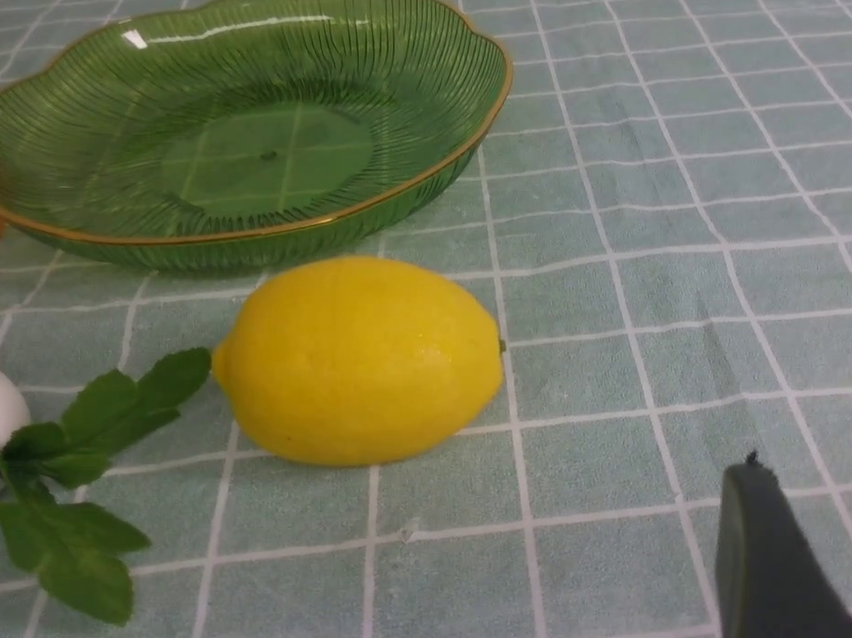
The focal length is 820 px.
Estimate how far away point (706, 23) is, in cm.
51.1
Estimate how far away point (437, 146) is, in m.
0.406
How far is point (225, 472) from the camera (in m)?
0.270
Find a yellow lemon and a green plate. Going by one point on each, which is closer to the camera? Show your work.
Yellow lemon: at (356, 358), depth ≈ 23.3 cm
Green plate: at (239, 131), depth ≈ 43.8 cm
Depths: 23.3 < 43.8
Closer to the camera: yellow lemon
